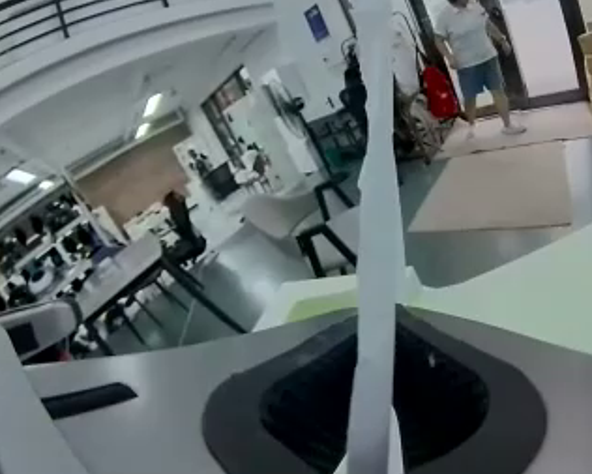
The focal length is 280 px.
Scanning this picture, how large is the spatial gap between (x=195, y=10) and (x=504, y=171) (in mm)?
3802

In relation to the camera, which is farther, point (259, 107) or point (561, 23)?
point (259, 107)

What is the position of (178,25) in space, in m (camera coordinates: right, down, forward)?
(-1.564, -2.363, 2.845)

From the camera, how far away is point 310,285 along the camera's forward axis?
47.1 cm

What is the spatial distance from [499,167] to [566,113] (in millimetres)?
1096

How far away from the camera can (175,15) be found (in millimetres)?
2735

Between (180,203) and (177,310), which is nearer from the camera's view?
(177,310)

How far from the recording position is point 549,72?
1665mm

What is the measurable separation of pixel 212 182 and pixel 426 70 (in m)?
4.22

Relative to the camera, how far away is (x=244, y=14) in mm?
3207

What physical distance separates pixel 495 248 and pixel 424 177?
1.17m

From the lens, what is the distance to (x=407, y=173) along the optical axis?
8.068 ft

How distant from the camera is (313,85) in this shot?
3.69 m

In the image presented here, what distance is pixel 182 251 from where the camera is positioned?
3.46 meters

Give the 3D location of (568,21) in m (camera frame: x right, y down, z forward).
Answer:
(2.288, -1.825, 1.229)

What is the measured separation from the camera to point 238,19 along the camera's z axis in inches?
125.41

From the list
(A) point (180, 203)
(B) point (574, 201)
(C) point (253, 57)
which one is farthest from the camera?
(C) point (253, 57)

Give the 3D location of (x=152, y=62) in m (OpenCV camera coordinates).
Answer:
(-1.937, -2.030, 3.162)

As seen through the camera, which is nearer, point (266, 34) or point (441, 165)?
point (441, 165)

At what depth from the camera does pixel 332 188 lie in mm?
1462

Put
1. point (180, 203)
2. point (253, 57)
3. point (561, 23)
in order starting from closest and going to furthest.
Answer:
1. point (561, 23)
2. point (180, 203)
3. point (253, 57)

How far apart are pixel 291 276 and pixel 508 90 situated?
9.279ft

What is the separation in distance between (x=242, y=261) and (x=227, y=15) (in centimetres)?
305.9
